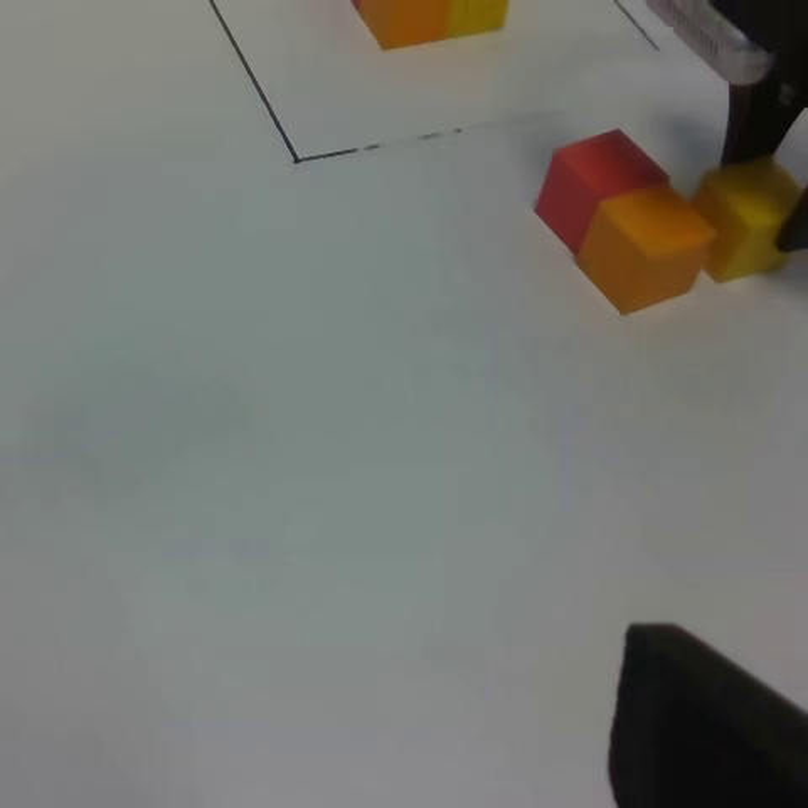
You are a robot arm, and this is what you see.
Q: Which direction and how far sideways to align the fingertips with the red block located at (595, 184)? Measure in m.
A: Taken left-right from the claw, the red block located at (595, 184) is located 0.145 m right.
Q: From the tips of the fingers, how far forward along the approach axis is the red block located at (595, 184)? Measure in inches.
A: Along the tool axis, the red block located at (595, 184) sits beyond the tool tip by 14.7 in.
